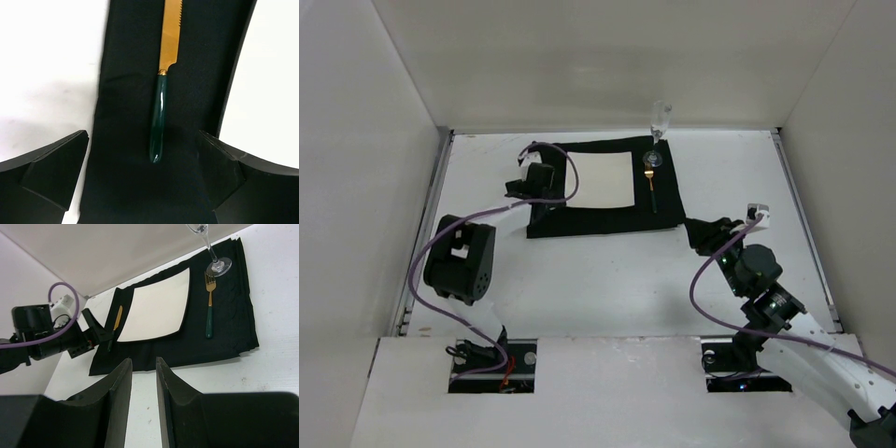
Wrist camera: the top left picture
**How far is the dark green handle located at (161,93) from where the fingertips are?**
The fingertips are 4.3 centimeters from the dark green handle located at (161,93).

